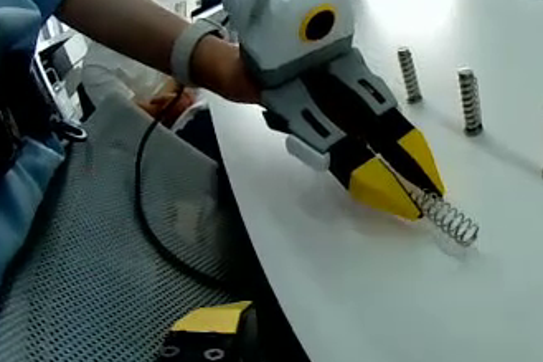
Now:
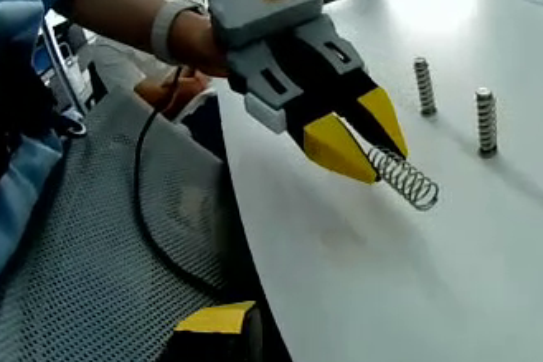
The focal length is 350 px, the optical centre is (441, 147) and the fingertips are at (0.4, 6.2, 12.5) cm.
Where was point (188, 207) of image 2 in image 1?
[190, 207]
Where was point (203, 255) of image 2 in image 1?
[205, 250]
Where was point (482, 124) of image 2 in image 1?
[466, 103]
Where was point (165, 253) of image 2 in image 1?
[167, 249]
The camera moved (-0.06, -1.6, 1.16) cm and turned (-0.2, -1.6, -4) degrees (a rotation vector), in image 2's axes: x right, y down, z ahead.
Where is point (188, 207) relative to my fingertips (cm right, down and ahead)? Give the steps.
Match in image 1: (190, 207)
Lens distortion: too large to triangulate
Depth by eye ~ 24.6 cm
Right of the camera ~ -22.3 cm
Down from the camera ~ 5.2 cm
From the fingertips = (right, down, depth) - fingertips = (-22.3, 5.2, 24.6) - (0.4, 6.2, 12.5) = (-22.7, -1.0, 12.1) cm
Would closing now pinch that exact spot? no
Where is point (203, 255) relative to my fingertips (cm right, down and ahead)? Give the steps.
Match in image 1: (205, 250)
Lens distortion: too large to triangulate
Depth by eye ~ 22.0 cm
Right of the camera ~ -18.8 cm
Down from the camera ~ 8.5 cm
From the fingertips = (right, down, depth) - fingertips = (-18.8, 8.5, 22.0) - (0.4, 6.2, 12.5) = (-19.2, 2.3, 9.5) cm
Would closing now pinch that exact spot? no
